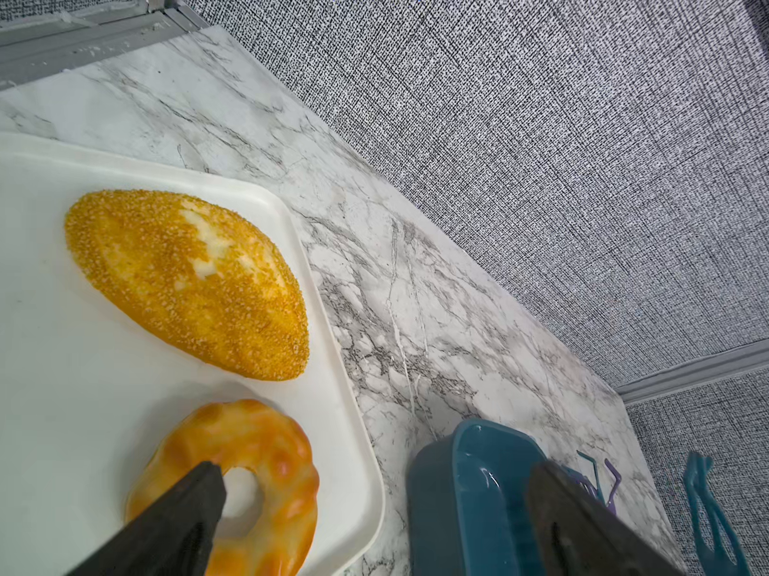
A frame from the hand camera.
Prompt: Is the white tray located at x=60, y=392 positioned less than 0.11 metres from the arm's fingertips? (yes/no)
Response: No.

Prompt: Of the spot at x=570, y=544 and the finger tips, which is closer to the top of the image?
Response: The finger tips.

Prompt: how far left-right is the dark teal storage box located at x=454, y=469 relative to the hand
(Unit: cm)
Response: Right: 6.2 centimetres.

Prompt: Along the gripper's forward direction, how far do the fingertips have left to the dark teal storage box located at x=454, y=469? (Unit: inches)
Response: 3.7 inches.

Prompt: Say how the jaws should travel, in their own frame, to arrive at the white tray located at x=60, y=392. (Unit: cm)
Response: Left: 16.3 centimetres, then down: 3.2 centimetres, then forward: 6.7 centimetres.

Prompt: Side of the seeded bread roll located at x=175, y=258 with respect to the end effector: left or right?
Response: Left.

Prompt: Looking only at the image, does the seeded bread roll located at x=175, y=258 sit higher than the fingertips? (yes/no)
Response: Yes.

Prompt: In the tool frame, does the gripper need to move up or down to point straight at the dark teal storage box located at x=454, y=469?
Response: Down.

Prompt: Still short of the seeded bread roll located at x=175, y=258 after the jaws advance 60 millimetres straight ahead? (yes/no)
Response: Yes.

